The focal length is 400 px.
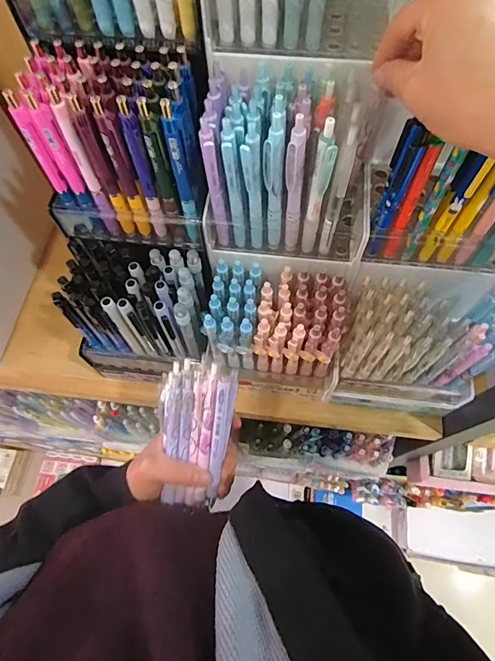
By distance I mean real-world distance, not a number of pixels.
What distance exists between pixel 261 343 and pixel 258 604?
0.208 meters

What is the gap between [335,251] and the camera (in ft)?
1.245

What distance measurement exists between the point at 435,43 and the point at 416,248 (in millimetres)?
177

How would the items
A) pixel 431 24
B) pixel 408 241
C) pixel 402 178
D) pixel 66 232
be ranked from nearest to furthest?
pixel 431 24, pixel 402 178, pixel 408 241, pixel 66 232

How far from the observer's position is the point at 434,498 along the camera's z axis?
94.9cm

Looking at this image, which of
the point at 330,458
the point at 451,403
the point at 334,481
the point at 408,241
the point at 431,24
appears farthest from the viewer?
the point at 334,481

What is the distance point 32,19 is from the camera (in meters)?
0.299

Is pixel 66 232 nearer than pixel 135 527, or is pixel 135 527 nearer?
pixel 135 527

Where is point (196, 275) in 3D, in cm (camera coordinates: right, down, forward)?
(-5.0, -5.5, 39.8)

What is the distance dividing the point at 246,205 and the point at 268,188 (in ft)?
0.100

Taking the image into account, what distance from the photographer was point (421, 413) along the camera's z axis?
18.45 inches

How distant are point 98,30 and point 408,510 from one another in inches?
48.84

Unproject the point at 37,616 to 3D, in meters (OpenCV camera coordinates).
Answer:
(-0.129, 0.175, 0.247)

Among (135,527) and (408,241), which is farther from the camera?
(408,241)

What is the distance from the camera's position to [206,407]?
0.334 meters

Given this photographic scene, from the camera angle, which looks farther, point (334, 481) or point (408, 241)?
point (334, 481)

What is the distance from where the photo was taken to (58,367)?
0.522 m

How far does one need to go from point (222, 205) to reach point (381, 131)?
0.149 m

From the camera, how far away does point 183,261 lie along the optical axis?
1.259ft

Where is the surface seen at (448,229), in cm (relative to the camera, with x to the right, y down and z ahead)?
(16.8, -8.5, 33.7)

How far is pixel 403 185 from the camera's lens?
299 millimetres

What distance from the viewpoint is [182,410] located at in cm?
34.4

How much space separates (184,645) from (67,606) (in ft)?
0.298
